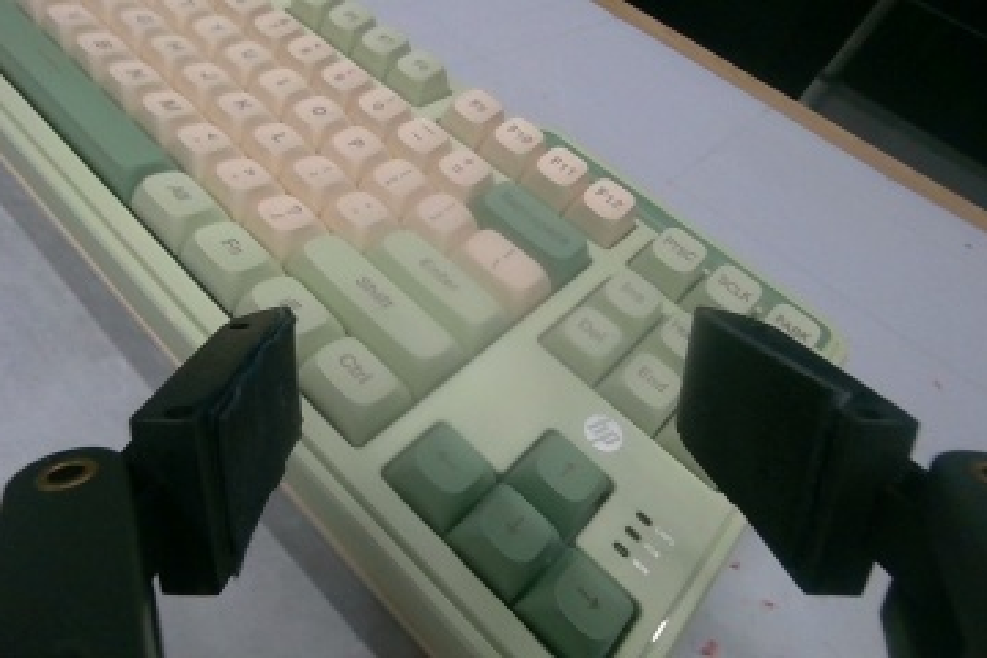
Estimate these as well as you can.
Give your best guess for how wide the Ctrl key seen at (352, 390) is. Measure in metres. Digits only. 0.022
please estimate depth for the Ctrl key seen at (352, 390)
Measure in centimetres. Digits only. 13.2
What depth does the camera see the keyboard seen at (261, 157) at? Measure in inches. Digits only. 7.0
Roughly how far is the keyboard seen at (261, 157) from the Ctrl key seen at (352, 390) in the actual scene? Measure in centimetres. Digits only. 8.6
